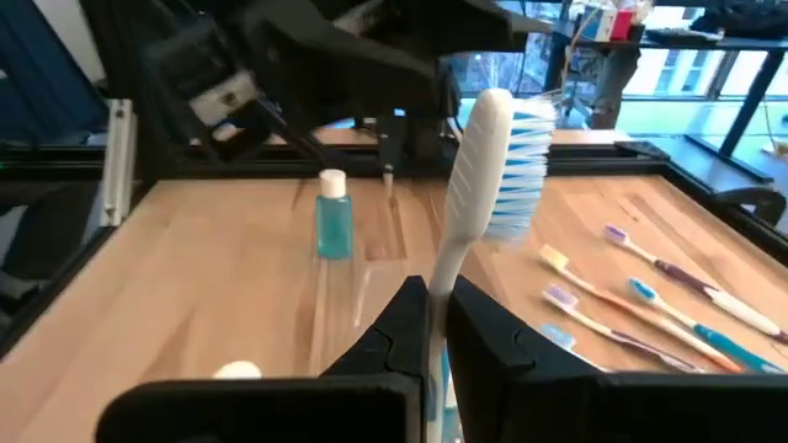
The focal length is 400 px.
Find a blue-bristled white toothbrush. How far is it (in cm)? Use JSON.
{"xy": [644, 291], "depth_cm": 36.5}
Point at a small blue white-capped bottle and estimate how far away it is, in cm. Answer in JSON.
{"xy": [333, 204], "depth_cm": 37.7}
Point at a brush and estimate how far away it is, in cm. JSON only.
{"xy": [731, 305], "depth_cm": 36.0}
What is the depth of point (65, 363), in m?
0.29
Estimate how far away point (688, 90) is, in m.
3.41
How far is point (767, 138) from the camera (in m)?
2.98
